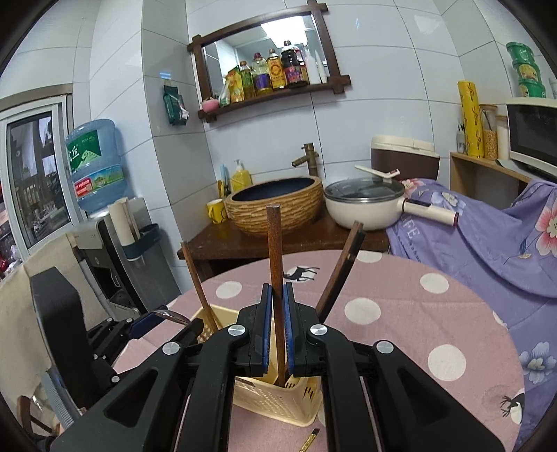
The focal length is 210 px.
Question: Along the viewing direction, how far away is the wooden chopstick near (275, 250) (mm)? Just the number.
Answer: 113

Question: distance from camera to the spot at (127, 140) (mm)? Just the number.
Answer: 709

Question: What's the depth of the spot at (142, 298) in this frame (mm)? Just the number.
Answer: 771

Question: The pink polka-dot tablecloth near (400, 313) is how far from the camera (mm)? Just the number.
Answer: 328

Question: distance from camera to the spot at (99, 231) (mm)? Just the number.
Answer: 592

